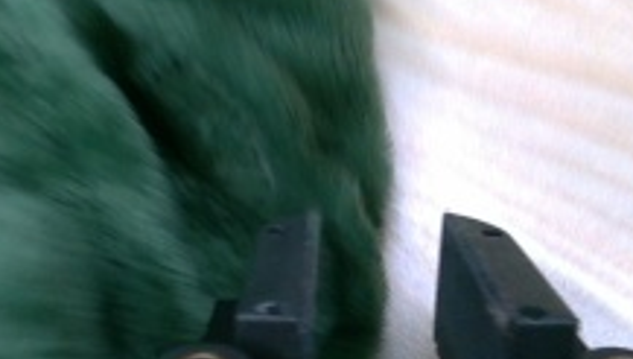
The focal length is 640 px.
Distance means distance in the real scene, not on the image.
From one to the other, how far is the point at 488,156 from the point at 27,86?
94mm

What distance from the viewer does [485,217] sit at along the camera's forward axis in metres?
0.13

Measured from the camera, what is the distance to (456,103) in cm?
14.9

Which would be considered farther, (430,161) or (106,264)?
(430,161)

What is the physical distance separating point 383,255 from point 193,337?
0.147ft

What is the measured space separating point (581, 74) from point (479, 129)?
0.03 meters

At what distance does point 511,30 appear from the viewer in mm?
157

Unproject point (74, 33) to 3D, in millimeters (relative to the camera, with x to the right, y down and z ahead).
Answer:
(-43, -26, 113)

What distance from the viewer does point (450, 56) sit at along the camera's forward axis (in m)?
0.15

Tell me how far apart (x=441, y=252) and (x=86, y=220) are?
5.6 cm

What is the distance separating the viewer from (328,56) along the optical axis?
118 millimetres

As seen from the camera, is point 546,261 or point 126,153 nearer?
point 126,153

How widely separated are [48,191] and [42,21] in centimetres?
3.5

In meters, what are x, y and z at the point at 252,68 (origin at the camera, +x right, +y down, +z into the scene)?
(-0.011, -0.019, 0.110)

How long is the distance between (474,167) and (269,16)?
5.6 centimetres

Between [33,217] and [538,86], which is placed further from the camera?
[538,86]

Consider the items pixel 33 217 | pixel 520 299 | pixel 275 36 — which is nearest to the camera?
pixel 520 299

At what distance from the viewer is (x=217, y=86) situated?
0.354 ft

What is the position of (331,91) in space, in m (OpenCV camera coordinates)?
(0.003, -0.016, 0.119)

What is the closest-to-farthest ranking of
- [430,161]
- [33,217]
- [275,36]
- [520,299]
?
[520,299]
[33,217]
[275,36]
[430,161]

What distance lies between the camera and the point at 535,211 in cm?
13.3

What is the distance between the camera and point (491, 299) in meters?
0.08

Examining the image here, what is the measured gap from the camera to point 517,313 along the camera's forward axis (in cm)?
7.2
